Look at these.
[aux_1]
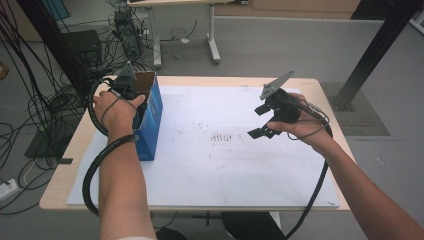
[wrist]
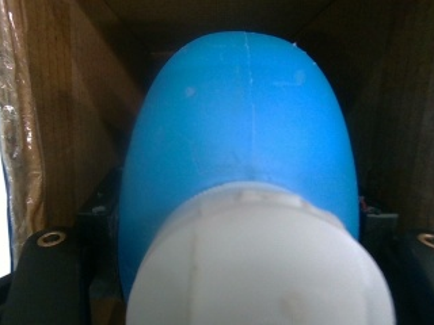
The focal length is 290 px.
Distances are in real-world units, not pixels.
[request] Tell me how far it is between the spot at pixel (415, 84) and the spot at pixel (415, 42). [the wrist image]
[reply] 0.4in.
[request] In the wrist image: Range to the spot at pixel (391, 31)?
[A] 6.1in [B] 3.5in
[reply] [B] 3.5in
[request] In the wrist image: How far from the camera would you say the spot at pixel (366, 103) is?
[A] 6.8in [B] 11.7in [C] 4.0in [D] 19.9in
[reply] [C] 4.0in
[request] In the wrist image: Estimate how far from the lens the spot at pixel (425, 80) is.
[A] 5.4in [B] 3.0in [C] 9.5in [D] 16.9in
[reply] [B] 3.0in
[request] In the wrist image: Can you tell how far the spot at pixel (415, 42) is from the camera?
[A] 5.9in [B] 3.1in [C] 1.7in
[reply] [B] 3.1in
